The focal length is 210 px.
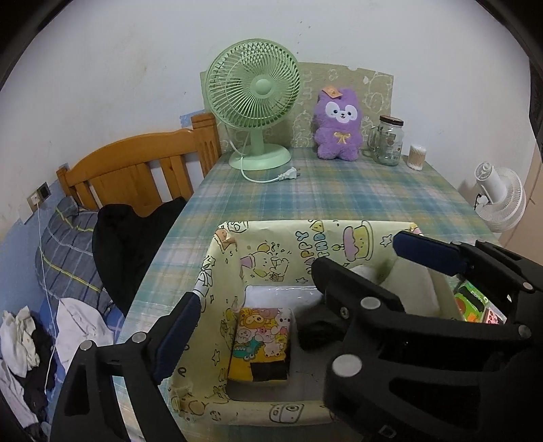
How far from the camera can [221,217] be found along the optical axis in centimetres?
36.4

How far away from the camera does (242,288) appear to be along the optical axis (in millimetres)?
219

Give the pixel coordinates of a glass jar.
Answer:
(389, 141)

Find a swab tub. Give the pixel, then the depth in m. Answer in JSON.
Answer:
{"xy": [416, 156], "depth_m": 0.486}

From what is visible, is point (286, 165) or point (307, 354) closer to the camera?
point (307, 354)

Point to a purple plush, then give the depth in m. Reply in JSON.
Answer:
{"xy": [338, 126], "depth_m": 0.483}

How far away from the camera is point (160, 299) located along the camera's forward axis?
0.781 feet

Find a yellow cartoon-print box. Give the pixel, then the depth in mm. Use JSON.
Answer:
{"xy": [217, 272], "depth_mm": 162}

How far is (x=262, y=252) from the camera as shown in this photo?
0.201 m

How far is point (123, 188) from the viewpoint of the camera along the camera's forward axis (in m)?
0.700

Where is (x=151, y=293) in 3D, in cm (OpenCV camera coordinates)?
(-16.7, 7.7, 24.5)

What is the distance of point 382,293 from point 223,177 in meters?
0.476

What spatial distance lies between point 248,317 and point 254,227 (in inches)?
3.33

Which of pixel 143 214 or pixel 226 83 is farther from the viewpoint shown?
pixel 143 214

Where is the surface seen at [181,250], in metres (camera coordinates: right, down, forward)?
(-0.146, 0.021, 0.306)

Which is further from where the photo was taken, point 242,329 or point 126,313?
point 126,313

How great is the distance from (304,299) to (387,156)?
0.504 metres

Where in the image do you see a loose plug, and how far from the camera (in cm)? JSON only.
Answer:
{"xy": [288, 175], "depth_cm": 44.9}

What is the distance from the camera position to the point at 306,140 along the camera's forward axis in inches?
24.08

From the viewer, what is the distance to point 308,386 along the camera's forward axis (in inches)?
6.07

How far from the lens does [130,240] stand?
59.9 centimetres

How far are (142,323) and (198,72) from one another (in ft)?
2.157

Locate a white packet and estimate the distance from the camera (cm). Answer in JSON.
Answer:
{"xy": [282, 296], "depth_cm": 22.7}
